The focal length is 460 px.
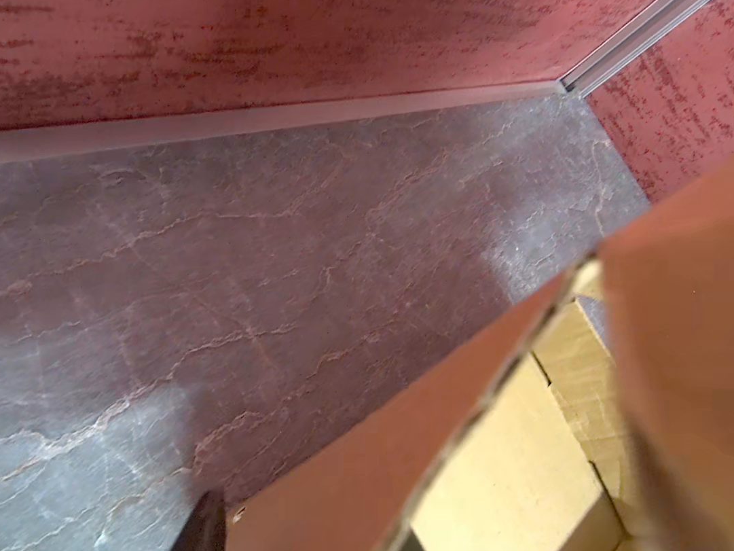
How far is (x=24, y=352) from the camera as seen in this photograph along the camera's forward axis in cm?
18.8

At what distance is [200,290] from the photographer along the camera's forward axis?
24.7 cm

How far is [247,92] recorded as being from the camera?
321 mm

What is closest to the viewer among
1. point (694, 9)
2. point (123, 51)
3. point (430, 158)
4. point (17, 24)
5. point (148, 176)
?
point (17, 24)

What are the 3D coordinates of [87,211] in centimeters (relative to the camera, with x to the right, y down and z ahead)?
(-15.0, -3.2, 22.4)

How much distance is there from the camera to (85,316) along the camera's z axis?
208mm

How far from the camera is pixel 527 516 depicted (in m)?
0.303

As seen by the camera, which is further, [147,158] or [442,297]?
[442,297]

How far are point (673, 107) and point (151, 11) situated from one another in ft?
2.145

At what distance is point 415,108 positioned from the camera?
1.399 ft

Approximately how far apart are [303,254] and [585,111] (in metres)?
0.496

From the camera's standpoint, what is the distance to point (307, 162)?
32.8 centimetres

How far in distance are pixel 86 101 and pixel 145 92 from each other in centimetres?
3.6

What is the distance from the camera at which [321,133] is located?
13.66 inches

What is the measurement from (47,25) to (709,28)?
700 millimetres

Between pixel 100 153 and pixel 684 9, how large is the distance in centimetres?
65.9

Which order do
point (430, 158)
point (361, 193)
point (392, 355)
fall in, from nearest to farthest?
point (392, 355) < point (361, 193) < point (430, 158)

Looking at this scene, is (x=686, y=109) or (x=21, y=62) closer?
(x=21, y=62)

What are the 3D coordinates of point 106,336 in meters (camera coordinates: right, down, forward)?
(-0.129, 0.028, 0.211)

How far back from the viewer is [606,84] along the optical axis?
0.681m

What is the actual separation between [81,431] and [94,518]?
1.35 inches

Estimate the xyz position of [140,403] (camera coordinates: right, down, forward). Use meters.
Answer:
(-0.110, 0.058, 0.210)

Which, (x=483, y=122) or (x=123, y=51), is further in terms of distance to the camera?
(x=483, y=122)
